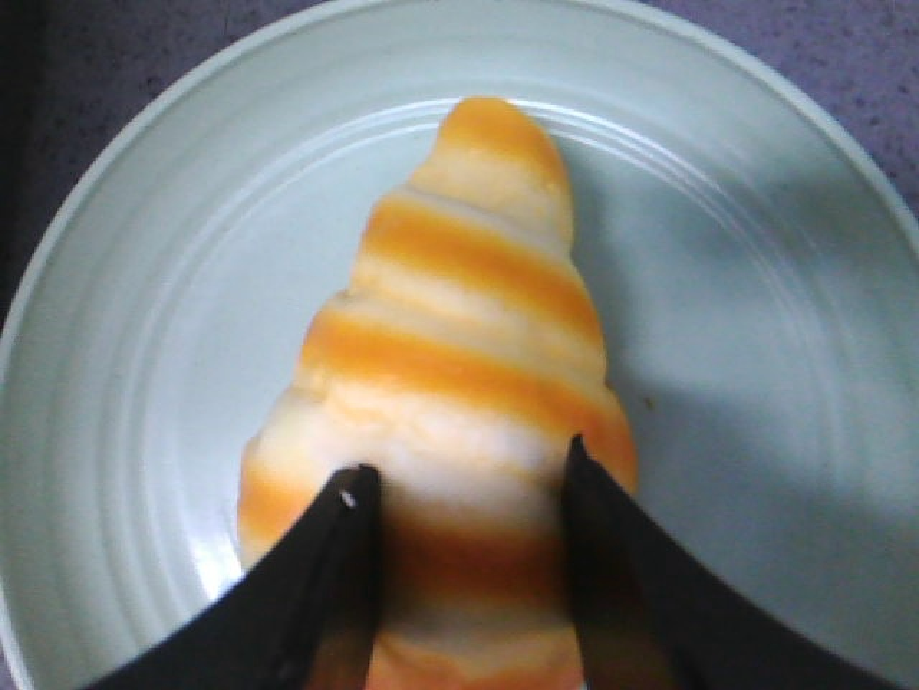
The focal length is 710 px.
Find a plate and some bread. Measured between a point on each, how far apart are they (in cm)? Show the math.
Plate: at (744, 252), depth ~ 16.0 cm
Bread: at (451, 373), depth ~ 11.9 cm
Difference across the image ~ 7.0 cm
Depth difference = 16.0 - 11.9 = 4.1 cm
Distance = sqrt(difference across the image**2 + depth difference**2) = sqrt(7.0**2 + 4.1**2) = 8.1 cm
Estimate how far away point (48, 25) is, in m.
0.197
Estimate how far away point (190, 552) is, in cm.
16.6
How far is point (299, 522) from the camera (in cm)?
9.5
